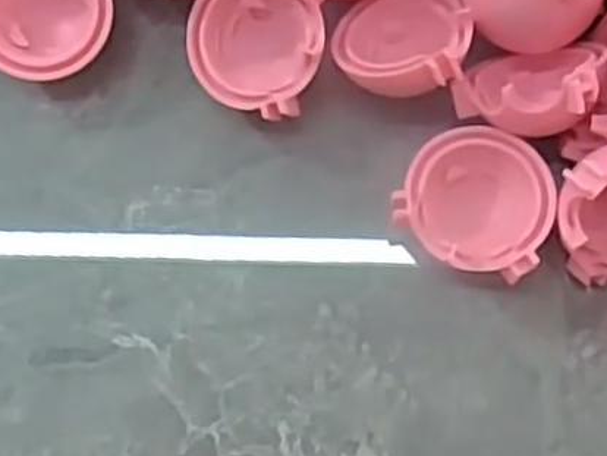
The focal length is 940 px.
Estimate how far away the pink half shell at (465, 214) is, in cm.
19.4
